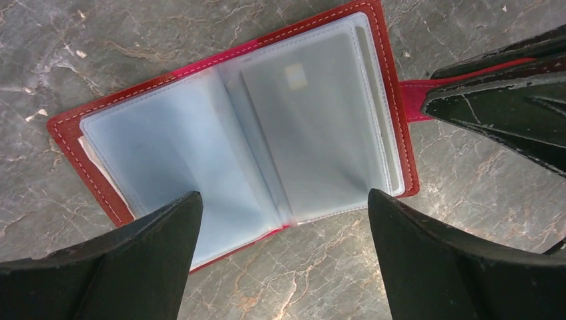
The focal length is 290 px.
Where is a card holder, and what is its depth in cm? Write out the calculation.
Location: (133, 110)
Endpoints: (102, 206), (397, 92)
Size in the image = √((397 - 102)² + (206 - 92)²) = 316 px
Real size ≈ 15.6 cm
Distance from the camera = focal length × real size / size in the image = 290 × 15.6 / 316 = 14.3 cm
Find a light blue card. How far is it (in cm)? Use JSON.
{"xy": [167, 147], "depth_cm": 13.8}
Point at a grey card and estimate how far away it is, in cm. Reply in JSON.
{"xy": [314, 120], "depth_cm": 14.1}
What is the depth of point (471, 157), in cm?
20.2
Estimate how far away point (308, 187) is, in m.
0.154
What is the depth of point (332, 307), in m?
0.206
